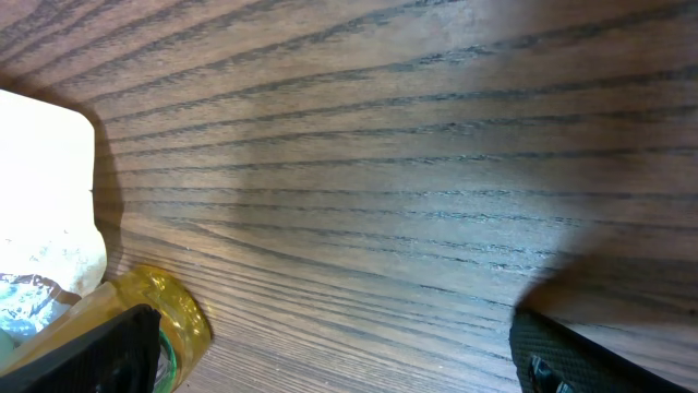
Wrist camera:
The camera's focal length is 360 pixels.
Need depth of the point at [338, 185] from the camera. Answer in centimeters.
The camera is 9.7cm from the point at [338, 185].
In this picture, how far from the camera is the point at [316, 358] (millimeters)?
Maybe 149mm.
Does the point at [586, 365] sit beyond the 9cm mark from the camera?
nope
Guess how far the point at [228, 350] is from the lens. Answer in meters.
Maybe 0.181m.
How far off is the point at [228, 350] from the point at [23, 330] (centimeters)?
Straight line: 9.0cm.
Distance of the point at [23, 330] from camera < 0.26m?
yep
